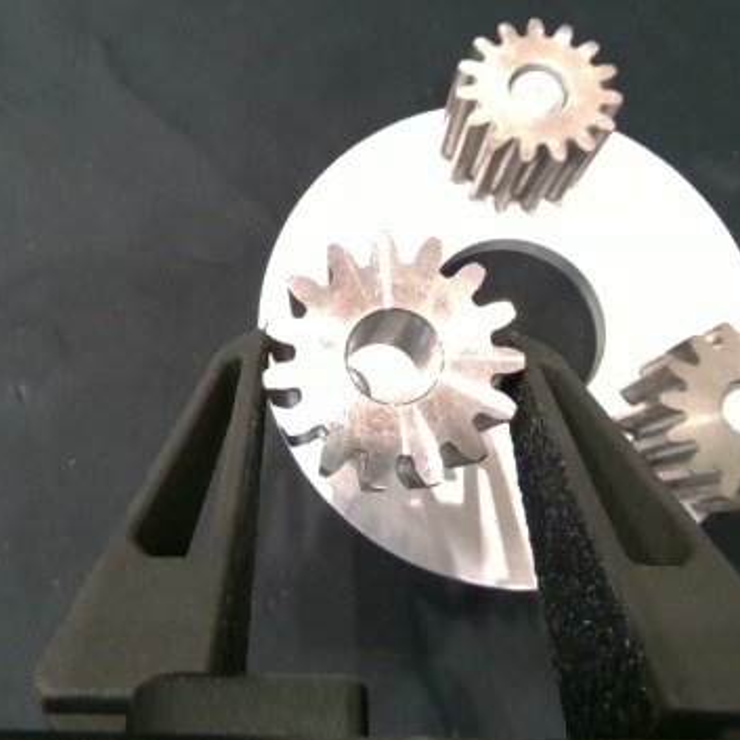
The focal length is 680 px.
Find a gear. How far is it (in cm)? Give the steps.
Location: (529, 124)
Edges: (457, 71), (592, 157)
Size in pixels = sqrt((592 - 457)**2 + (157 - 71)**2) = 160 px
Actual size ~ 4.1 cm
Distance from the camera = focal length * actual size / size in pixels = 680 * 4.1 / 160 = 17.4 cm
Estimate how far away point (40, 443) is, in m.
0.185
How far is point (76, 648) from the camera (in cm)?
6.6
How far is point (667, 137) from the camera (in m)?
0.213
